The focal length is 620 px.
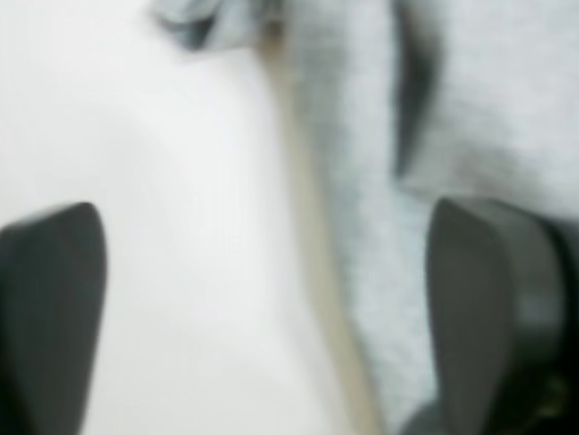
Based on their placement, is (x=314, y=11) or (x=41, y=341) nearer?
(x=41, y=341)

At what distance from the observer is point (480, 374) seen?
0.277ft

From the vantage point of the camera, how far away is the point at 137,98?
0.938 ft

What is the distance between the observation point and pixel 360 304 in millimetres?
246

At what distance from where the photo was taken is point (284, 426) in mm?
261

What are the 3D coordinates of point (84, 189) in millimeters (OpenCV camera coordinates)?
(-96, -12, 293)

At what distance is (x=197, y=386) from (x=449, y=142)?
150 mm

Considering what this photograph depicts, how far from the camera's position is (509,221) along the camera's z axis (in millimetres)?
86

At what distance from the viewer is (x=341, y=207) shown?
0.243 meters

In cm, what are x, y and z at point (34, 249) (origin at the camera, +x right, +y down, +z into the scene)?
(-3.7, 0.5, 8.8)

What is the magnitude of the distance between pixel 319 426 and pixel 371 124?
0.126 meters

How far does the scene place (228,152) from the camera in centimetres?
27.1

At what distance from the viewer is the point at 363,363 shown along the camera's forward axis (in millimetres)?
247

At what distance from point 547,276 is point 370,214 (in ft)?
0.545

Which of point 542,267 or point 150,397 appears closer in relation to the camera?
point 542,267

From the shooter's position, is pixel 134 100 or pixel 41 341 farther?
pixel 134 100

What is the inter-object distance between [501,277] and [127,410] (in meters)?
0.242

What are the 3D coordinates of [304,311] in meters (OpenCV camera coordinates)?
(0.006, 0.040, 0.259)

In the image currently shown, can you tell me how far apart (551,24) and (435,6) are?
4.5 centimetres

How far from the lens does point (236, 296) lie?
0.269 meters

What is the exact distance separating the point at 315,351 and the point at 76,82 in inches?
6.57
